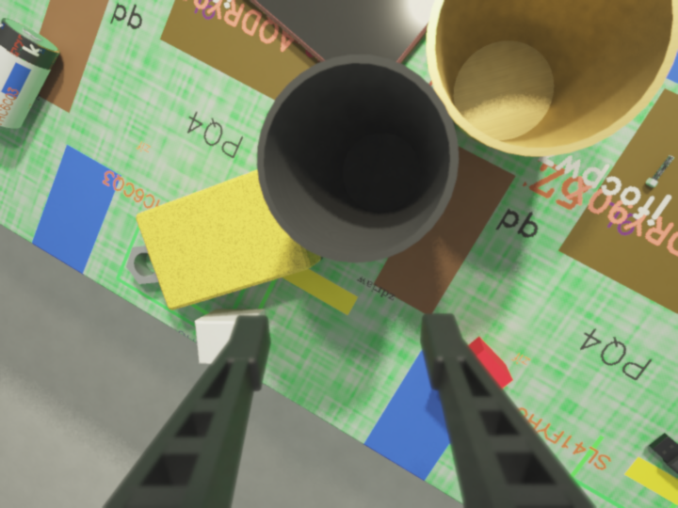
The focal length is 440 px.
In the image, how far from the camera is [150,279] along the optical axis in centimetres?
29.8

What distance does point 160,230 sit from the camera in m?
0.267

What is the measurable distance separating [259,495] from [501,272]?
3.769 feet

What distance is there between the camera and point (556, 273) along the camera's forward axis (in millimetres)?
261

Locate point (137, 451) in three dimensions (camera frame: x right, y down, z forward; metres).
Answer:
(-0.562, 0.551, 1.227)

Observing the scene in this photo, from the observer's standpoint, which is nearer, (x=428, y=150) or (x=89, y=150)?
(x=428, y=150)

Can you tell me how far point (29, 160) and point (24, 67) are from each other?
0.224 ft

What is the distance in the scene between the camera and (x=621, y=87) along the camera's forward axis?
0.175 m

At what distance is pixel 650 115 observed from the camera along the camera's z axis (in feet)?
0.789

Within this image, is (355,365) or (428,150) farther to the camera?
(355,365)

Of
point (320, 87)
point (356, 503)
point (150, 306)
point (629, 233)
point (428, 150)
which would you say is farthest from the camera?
point (356, 503)

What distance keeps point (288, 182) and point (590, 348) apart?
0.207 m

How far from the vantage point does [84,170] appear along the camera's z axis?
311mm

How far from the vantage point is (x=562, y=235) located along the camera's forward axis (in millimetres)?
258

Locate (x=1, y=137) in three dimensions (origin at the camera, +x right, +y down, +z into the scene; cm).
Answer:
(-24.6, -8.5, 32.0)

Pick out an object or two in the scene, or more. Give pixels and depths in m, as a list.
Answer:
- block (217, 331): 0.274 m
- sponge (218, 243): 0.261 m
- nut (140, 265): 0.305 m
- bolt (659, 172): 0.240 m
- battery (22, 70): 0.280 m
- cup (357, 158): 0.270 m

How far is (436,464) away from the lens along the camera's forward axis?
293mm

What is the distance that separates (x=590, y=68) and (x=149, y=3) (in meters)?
0.265
